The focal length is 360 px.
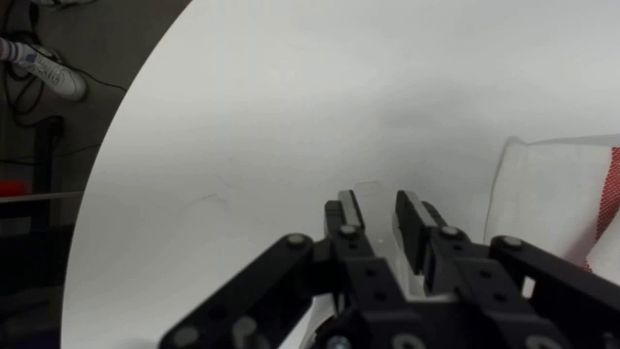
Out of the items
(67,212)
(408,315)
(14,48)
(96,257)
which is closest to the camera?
(408,315)

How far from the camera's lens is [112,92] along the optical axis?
1360 mm

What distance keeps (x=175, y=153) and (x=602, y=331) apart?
330 mm

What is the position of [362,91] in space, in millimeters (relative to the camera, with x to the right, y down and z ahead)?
(43, -69, 293)

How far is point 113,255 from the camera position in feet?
1.199

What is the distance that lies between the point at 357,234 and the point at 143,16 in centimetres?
146.1

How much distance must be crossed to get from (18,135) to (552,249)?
1.921 meters

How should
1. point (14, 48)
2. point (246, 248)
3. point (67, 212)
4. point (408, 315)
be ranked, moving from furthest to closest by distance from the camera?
1. point (67, 212)
2. point (14, 48)
3. point (246, 248)
4. point (408, 315)

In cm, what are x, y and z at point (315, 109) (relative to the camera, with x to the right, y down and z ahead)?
(0.5, -5.6, 30.4)

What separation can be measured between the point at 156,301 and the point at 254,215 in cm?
13.6

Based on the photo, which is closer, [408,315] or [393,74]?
[408,315]

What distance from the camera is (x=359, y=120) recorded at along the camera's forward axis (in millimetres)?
294

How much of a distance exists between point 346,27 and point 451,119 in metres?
0.115

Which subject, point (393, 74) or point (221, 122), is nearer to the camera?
point (393, 74)

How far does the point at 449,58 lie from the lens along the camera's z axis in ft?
0.902

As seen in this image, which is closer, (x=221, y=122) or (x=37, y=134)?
(x=221, y=122)

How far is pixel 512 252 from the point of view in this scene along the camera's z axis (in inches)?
4.58

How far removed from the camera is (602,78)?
0.811 ft

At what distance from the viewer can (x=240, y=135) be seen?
324 millimetres

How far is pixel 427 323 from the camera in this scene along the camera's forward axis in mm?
84

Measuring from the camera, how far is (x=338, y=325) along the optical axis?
0.090m

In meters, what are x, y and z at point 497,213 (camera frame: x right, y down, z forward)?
(0.139, 0.029, 0.262)

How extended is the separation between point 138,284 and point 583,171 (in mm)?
394
